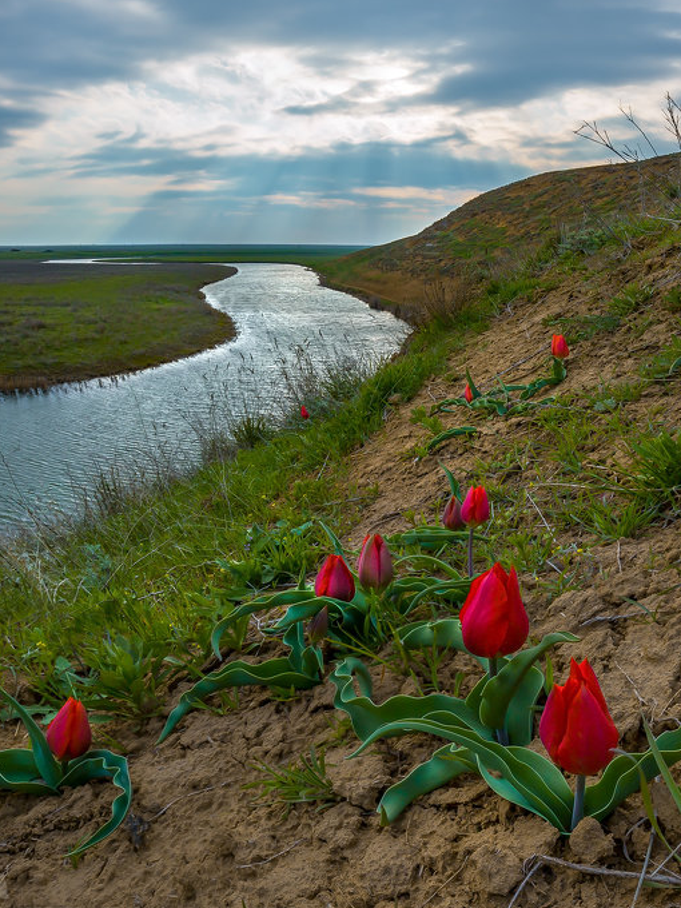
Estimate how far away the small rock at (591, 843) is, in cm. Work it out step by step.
Edge pixels: (591, 817), (591, 865)
Real size: about 2.7 cm
Size in the image = 865 - 817 = 48 px
Focal length: about 880 px
Depth = focal length * real size / size in the image = 880 * 2.7 / 48 = 49.5 cm
